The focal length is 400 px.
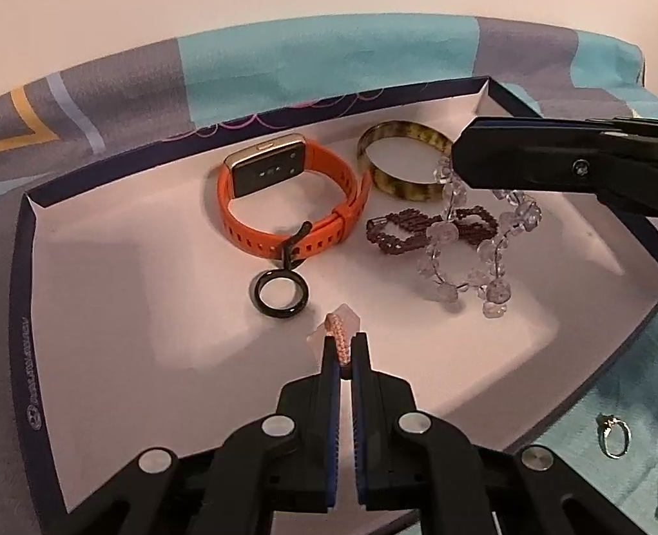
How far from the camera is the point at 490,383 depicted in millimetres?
146

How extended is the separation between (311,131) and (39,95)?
18.5 centimetres

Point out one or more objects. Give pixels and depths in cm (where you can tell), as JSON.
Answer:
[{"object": "black ring", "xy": [278, 293]}, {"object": "white tray", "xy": [93, 294], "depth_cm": 15.4}, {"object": "dark red bead bracelet", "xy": [402, 230]}, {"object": "tortoiseshell bangle", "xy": [402, 162]}, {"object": "orange watch", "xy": [287, 190], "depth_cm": 19.8}, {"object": "silver ring", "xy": [613, 434]}]

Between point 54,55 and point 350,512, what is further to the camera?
point 54,55

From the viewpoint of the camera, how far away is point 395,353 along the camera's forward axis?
152 millimetres

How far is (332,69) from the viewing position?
0.878 feet

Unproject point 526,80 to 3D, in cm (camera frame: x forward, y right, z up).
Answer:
(34.1, 20.5, 19.2)

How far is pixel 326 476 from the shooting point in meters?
0.070

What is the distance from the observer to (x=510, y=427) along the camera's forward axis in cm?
13.5

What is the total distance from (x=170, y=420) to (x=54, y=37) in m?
0.242

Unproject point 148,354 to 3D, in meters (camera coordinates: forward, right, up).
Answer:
(0.143, -0.071, -0.035)

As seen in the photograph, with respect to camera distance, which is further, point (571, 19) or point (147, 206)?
point (571, 19)

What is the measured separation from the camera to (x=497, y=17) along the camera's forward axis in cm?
30.2

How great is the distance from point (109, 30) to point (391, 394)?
0.868 feet

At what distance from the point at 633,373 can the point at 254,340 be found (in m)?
0.181

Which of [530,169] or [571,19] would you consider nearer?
[530,169]

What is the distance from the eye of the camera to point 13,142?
0.655 ft

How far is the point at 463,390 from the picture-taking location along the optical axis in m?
0.144
